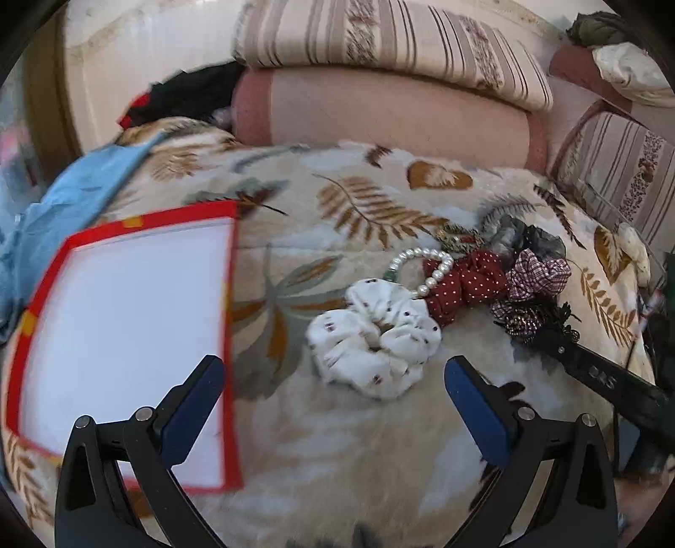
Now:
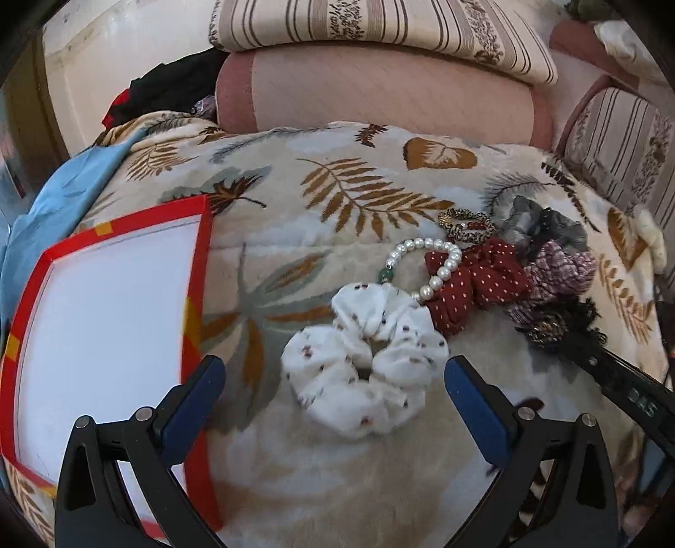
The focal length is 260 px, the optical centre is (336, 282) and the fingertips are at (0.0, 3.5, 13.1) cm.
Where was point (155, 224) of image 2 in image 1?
[184, 222]
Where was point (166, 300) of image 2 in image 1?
[198, 289]
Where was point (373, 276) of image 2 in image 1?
[380, 277]
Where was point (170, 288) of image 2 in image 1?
[201, 279]
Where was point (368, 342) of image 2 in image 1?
[376, 325]
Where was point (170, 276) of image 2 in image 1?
[200, 269]
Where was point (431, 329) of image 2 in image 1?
[427, 315]
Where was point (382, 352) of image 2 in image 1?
[387, 332]
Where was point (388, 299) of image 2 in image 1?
[392, 292]
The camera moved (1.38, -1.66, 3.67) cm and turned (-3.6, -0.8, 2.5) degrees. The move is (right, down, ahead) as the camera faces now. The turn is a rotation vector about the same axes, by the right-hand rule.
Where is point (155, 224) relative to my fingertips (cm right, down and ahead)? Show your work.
In image 1: (184, 222)
Lens distortion: too large to triangulate
Depth by eye ~ 21.8 cm
Right of the camera ~ -18.9 cm
Down from the camera ~ -6.0 cm
From the fingertips = (right, down, depth) - fingertips = (-18.9, -6.0, 21.8) - (0.0, 3.5, 13.1) = (-18.9, -9.5, 8.7) cm
Is that point where the fingertips would close? no
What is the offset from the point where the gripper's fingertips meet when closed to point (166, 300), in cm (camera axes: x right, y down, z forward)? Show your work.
In image 1: (198, 289)
Lens distortion: too large to triangulate
Depth by eye ~ 17.0 cm
Right of the camera ~ -13.1 cm
Down from the camera ~ 1.4 cm
From the fingertips = (right, down, depth) - fingertips = (-13.1, 1.4, 17.0) - (0.0, 3.5, 13.1) = (-13.1, -2.1, 3.9) cm
Is that point where the fingertips would close? no
